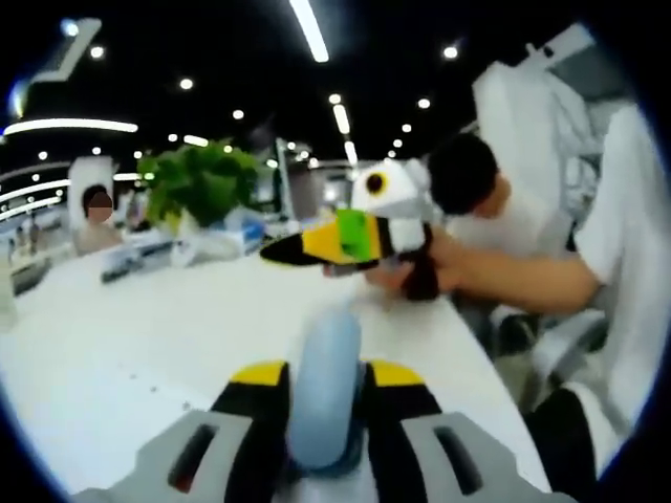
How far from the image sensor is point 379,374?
0.094 meters

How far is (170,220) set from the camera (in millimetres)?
407

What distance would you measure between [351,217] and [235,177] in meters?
0.430

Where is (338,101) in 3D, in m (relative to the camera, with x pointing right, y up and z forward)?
(0.079, 2.811, 3.226)

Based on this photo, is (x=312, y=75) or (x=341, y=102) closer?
(x=312, y=75)

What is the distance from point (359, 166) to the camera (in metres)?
5.021

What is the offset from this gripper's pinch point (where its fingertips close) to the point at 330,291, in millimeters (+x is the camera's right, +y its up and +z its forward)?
(-1, 13, 134)

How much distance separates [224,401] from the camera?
0.066 m

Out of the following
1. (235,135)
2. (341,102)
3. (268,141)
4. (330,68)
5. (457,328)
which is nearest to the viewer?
(457,328)

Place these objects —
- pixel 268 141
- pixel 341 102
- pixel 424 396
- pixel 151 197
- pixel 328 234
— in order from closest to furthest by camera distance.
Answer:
1. pixel 424 396
2. pixel 328 234
3. pixel 151 197
4. pixel 268 141
5. pixel 341 102

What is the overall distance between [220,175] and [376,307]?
1.398 ft

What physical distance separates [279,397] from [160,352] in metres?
0.128

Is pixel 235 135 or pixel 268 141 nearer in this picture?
pixel 268 141

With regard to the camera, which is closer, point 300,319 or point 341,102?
point 300,319

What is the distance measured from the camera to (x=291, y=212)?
1.749 ft

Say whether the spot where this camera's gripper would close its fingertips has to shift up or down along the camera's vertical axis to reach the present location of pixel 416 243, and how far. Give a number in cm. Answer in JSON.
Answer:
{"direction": "up", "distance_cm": 6.3}

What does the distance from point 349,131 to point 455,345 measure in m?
5.323

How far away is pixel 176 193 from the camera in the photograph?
1.166ft

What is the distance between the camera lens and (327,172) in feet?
16.955

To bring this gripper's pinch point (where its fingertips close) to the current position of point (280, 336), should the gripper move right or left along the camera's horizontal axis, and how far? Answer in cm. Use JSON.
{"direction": "left", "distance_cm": 4.0}

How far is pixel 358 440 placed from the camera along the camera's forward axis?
7.2cm

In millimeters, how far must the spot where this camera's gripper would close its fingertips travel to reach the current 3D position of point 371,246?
64

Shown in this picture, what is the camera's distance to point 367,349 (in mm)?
153

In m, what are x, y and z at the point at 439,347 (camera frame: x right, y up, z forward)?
(0.080, -0.066, 0.146)

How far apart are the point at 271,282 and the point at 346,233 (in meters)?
0.194

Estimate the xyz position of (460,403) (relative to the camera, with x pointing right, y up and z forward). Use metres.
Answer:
(0.071, -0.081, 0.091)

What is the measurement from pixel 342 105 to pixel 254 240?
409.6 cm
